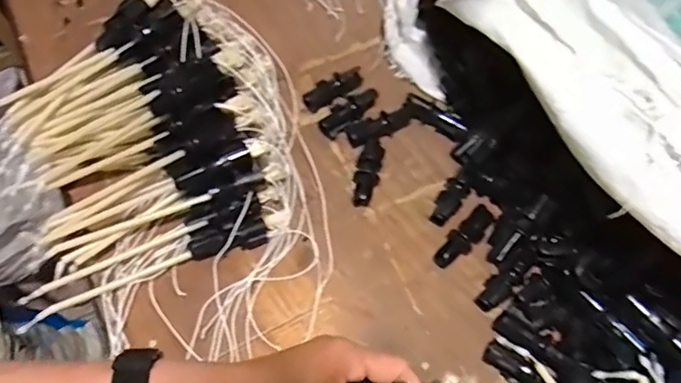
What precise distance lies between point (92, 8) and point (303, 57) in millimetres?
239

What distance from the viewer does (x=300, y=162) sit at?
512 mm

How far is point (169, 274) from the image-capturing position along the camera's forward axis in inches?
17.61

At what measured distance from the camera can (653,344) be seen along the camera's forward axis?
402 mm

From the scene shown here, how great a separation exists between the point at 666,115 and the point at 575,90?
6.0 centimetres

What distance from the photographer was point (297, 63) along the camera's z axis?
0.57 m

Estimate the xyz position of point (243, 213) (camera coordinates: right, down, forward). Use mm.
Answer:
(-83, 19, 459)

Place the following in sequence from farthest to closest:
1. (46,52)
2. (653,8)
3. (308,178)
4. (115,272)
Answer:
(46,52) > (308,178) > (115,272) > (653,8)

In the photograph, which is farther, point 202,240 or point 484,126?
point 484,126

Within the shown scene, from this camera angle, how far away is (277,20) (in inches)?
23.30

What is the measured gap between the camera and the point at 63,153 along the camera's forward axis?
463mm

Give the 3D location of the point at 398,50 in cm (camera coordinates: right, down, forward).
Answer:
(6.2, -15.1, 57.7)

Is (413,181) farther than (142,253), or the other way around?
(413,181)

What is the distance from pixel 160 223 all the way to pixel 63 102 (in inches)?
5.56

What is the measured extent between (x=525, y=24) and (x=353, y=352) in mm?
281

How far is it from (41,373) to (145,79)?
26.2 centimetres

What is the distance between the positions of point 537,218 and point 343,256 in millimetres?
171

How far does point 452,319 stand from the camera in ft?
1.52

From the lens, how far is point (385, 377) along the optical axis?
0.34m

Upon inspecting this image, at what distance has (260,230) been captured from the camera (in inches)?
18.37

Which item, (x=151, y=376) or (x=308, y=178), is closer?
(x=151, y=376)

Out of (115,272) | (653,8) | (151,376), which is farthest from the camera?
(115,272)

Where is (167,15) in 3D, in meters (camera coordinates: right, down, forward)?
(-0.152, -0.154, 0.468)
